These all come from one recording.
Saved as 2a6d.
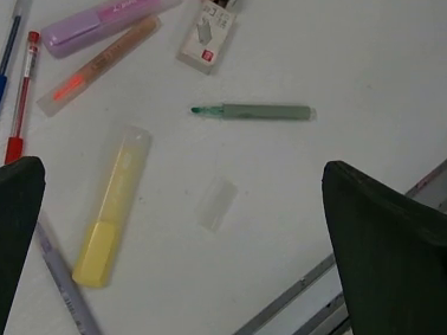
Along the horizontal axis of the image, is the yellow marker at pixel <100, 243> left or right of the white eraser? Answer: left
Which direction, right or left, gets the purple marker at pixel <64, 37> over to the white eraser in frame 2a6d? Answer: right
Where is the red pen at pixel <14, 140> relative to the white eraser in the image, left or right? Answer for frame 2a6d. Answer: left
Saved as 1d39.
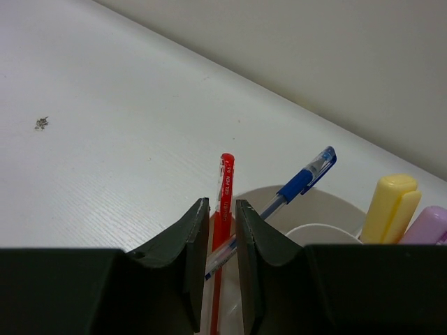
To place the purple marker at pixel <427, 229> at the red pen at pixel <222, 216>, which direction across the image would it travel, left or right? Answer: left
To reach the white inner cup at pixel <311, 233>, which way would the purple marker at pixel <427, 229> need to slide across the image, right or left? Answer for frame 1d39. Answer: left
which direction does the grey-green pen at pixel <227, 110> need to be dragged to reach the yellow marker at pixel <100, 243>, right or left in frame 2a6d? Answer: left
